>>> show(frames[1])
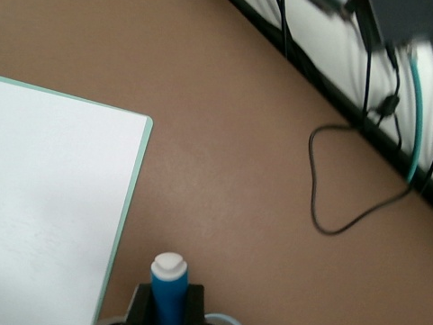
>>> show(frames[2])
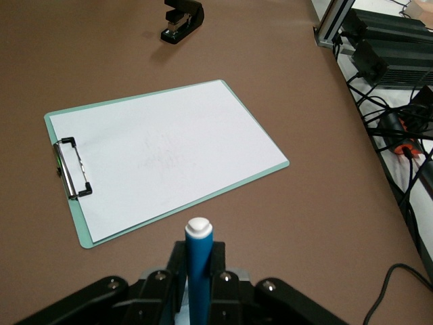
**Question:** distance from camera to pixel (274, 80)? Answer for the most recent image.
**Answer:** 55.1 cm.

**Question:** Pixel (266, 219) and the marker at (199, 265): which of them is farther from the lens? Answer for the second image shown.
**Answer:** Pixel (266, 219).

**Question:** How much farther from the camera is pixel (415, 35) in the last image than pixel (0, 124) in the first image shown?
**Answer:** 32.9 cm.

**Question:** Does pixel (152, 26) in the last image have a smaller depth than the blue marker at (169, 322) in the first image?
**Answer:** Nope.

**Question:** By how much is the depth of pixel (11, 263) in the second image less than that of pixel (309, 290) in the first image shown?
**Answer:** 14.3 cm.

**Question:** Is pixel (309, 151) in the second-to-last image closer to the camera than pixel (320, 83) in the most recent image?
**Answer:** Yep.

